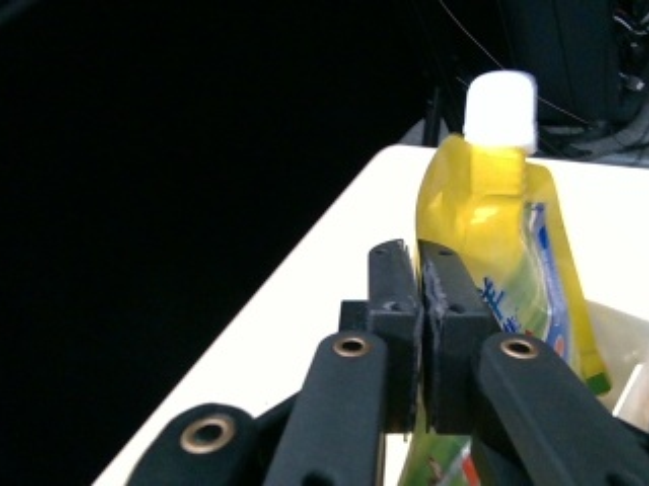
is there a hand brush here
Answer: no
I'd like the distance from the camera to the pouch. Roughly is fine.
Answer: about 11 centimetres
